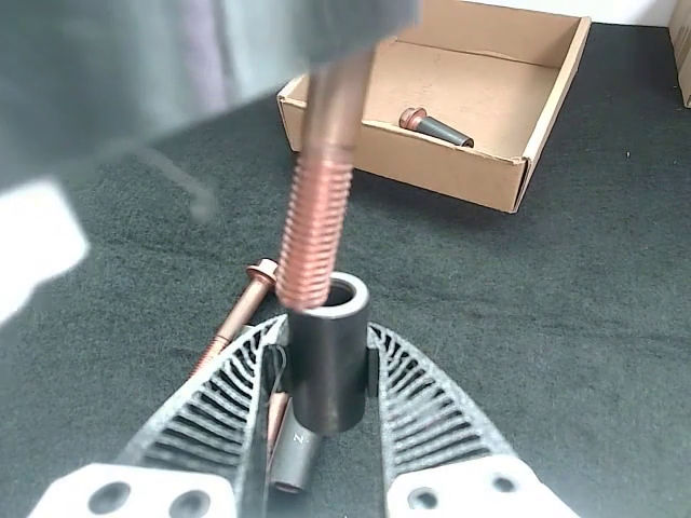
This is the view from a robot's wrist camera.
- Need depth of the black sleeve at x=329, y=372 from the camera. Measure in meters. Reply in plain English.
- I'd estimate 0.116 m.
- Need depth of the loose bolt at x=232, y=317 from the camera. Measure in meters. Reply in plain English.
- I'd estimate 0.244 m.
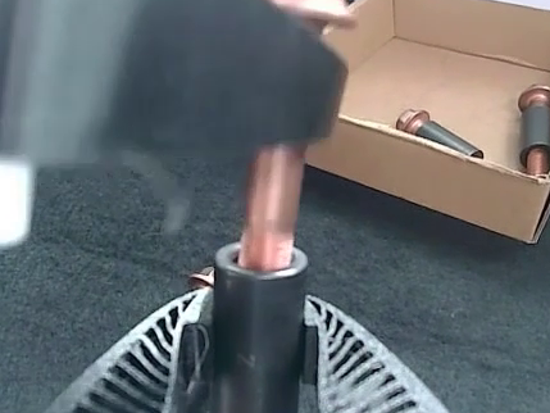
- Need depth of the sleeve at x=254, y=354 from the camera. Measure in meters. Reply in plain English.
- I'd estimate 0.116 m.
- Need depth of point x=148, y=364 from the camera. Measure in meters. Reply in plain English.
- I'd estimate 0.103 m.
